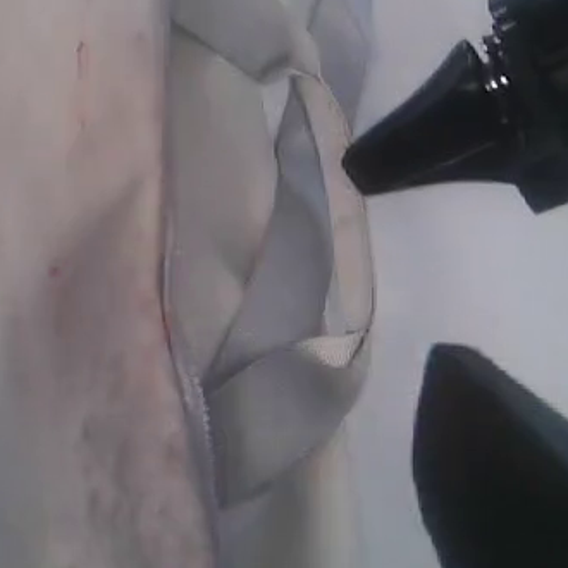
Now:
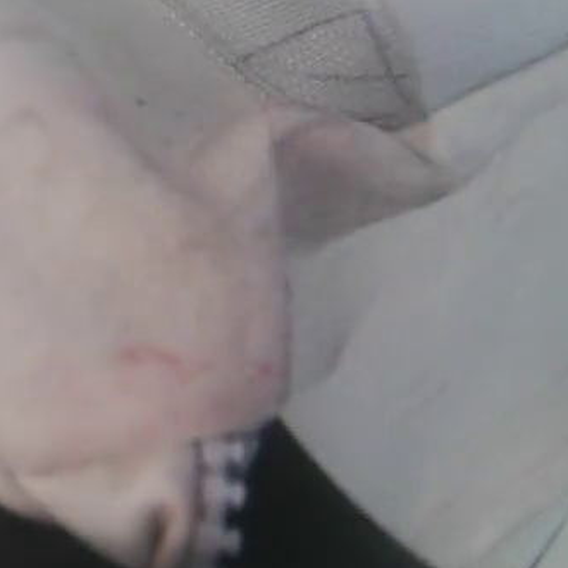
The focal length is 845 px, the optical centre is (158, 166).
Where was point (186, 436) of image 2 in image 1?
moved
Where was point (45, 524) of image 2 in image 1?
on the gripper
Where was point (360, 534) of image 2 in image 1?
on the gripper
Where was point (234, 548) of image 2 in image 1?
on the gripper
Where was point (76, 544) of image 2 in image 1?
on the gripper
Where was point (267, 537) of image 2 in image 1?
on the gripper
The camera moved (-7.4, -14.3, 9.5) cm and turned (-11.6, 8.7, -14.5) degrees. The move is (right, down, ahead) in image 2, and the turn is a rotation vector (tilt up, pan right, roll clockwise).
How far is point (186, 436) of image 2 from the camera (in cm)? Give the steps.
Same point in image 1: it moved, so can't triangulate
Depth by eye ~ 8.1 cm
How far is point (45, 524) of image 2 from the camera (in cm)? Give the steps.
Same point in image 1: it moves with the camera, so can't triangulate
Depth by eye ~ 7.2 cm
